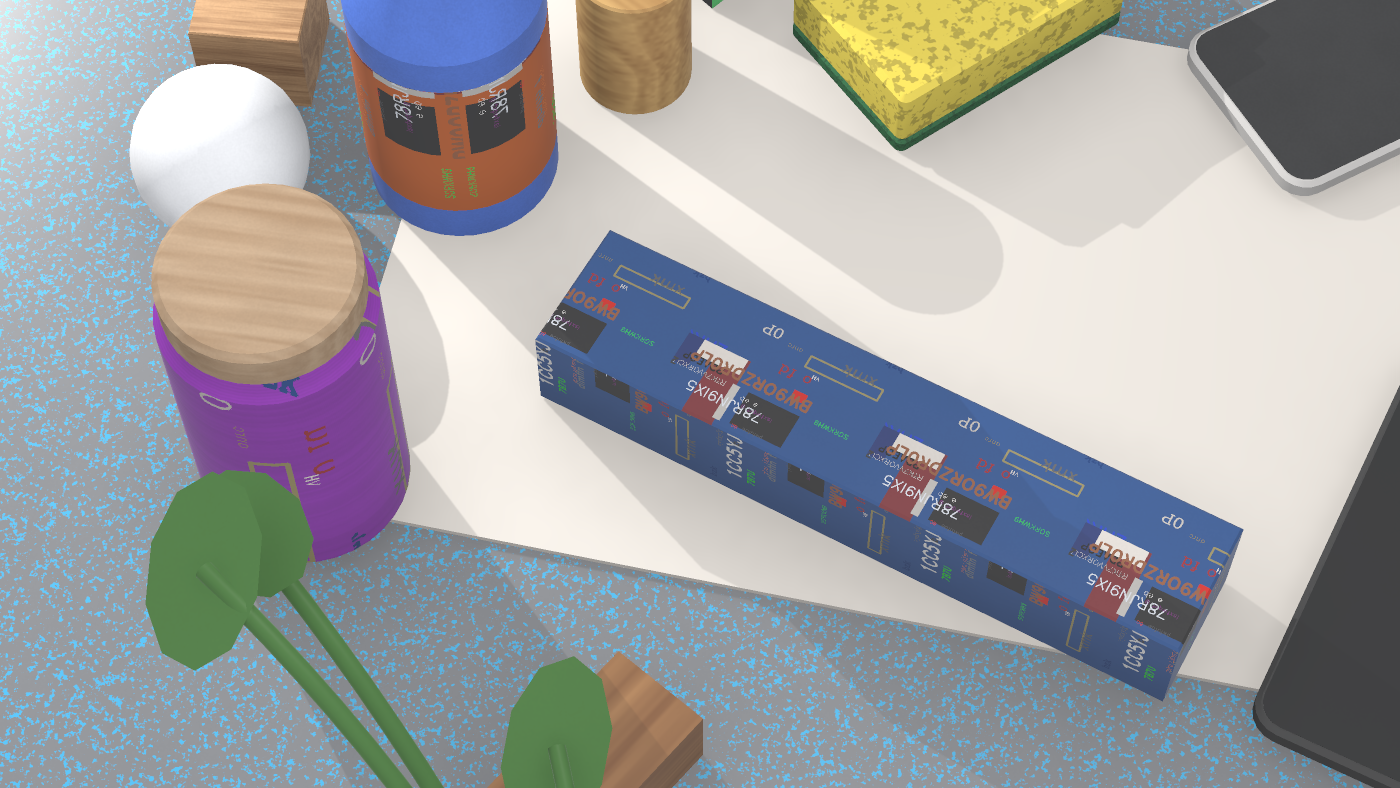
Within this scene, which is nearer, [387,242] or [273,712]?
[273,712]

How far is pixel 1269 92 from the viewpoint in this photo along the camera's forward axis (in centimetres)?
96.5

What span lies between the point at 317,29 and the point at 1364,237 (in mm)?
351

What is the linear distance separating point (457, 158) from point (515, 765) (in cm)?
32.1

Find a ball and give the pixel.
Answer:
(215, 138)

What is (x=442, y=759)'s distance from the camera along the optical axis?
86.0 cm

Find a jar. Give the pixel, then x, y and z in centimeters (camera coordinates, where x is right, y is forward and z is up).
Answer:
(284, 356), at (-11.2, 78.5, 1.0)

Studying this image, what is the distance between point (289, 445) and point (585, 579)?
0.11m

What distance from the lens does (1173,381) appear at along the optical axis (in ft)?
3.02

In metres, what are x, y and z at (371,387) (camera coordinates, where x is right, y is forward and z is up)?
(-0.093, 0.825, 0.002)

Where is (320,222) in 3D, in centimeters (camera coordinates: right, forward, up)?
(-10.4, 80.4, 4.7)

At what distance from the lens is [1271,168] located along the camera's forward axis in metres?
0.95

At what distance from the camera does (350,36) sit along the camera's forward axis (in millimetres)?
884

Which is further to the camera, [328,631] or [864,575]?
[864,575]

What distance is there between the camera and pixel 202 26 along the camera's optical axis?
94.7 centimetres

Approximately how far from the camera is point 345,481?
84.9 cm

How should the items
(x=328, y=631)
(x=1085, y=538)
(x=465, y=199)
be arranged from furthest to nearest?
1. (x=465, y=199)
2. (x=1085, y=538)
3. (x=328, y=631)

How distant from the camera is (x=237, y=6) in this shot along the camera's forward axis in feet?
3.12

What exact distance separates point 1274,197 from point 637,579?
0.25 metres
